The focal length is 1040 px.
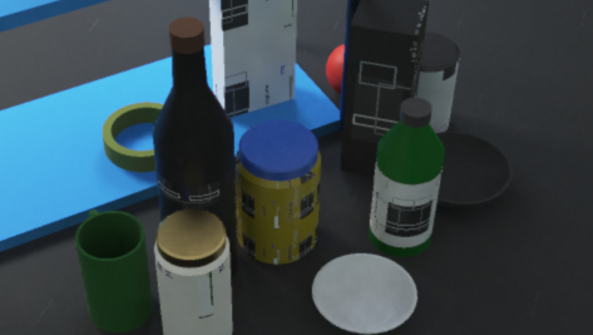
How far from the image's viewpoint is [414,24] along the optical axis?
1.066 m

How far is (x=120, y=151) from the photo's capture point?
1.158m

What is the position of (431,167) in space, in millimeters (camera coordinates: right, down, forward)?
(132, 0, 1024)

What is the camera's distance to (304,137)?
1.036m

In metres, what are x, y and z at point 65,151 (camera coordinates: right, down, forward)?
(-0.267, -0.019, 1.192)

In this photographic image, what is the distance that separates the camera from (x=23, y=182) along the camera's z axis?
1.153 meters

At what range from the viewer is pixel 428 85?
46.43 inches

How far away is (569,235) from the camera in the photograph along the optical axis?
1.132m

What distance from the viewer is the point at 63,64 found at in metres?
1.339

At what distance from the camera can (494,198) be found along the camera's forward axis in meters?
1.132

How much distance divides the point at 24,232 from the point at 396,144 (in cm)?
40.6

